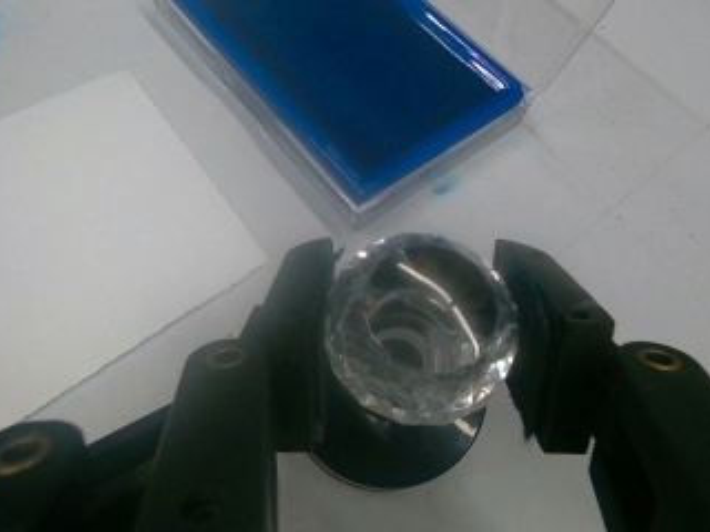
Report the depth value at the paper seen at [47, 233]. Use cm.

15.9

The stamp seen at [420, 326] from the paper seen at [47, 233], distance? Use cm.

13.1

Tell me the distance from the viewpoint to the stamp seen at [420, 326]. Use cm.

9.3

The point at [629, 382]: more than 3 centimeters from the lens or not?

Yep.

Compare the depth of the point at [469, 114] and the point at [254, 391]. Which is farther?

point at [469, 114]

